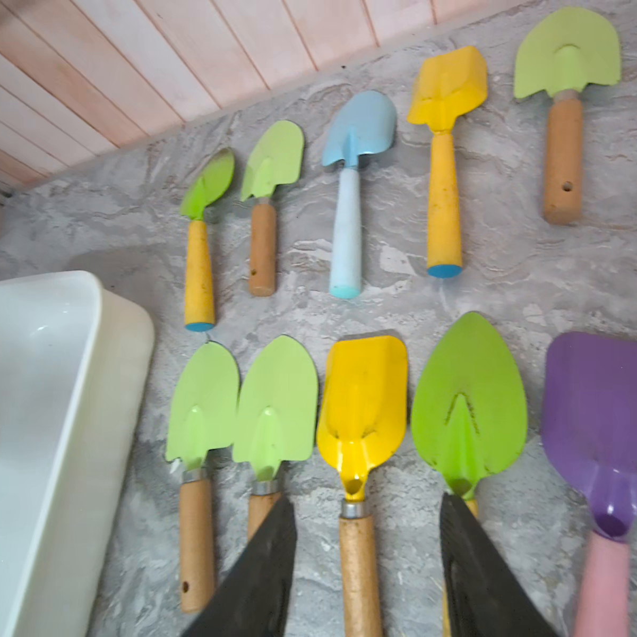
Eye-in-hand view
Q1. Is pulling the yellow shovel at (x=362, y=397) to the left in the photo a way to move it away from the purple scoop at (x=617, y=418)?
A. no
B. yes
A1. B

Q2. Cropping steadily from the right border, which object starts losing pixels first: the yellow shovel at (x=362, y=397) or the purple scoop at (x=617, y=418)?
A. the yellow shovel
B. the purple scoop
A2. B

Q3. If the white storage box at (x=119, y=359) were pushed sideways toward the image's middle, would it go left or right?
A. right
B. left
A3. A

